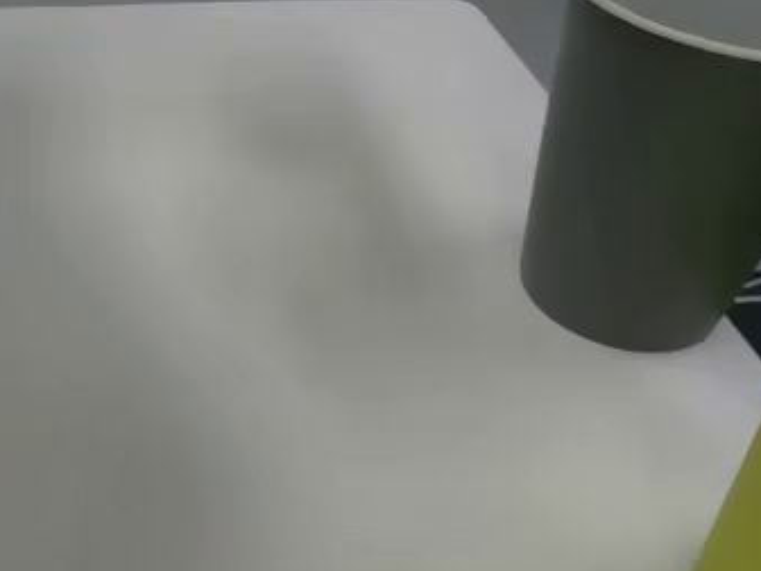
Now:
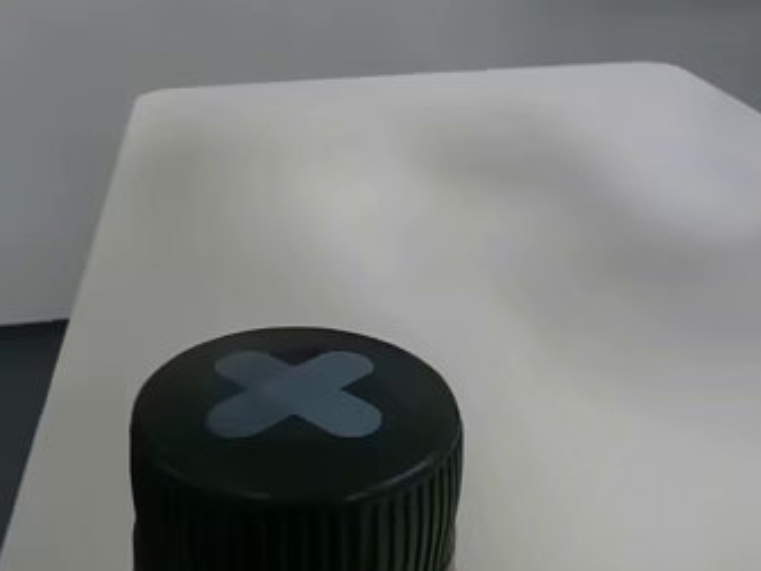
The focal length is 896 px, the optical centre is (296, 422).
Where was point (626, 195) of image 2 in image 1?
[398, 183]
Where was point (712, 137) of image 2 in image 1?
[485, 109]
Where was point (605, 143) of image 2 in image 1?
[392, 114]
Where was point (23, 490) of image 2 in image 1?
out of view
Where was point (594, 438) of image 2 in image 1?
[327, 452]
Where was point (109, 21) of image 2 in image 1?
out of view
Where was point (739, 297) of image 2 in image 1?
[465, 305]
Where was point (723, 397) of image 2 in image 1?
[430, 410]
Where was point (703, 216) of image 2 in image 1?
[457, 210]
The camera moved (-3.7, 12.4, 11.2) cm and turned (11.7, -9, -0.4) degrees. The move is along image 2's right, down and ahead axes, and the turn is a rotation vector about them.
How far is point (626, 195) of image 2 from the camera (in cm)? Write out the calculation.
Match in image 1: (398, 183)
Lens distortion: small
With the camera's turn undone = (398, 183) rotated by (-11.7, 9, 0.4) degrees = (540, 369)
Shift in y = 369 − 195 = 174 px
Pixels from centre = 369 − 422 = -53 px
Depth = (focal length × move down − pixels from centre × move ahead) / shift = (896 × 12.4 − (-53) × 11.2) / 174 = (11110.4 − (-593.6)) / 174 = 11704 / 174 = 67.3 cm
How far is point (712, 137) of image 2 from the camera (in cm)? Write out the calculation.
Match in image 1: (485, 109)
Lens distortion: small
With the camera's turn undone = (485, 109) rotated by (-11.7, 9, 0.4) degrees = (627, 296)
Shift in y = 296 − 137 = 159 px
Pixels from centre = 296 − 422 = -126 px
Depth = (focal length × move down − pixels from centre × move ahead) / shift = (896 × 12.4 − (-126) × 11.2) / 159 = (11110.4 − (-1411.2)) / 159 = 12521.6 / 159 = 78.8 cm
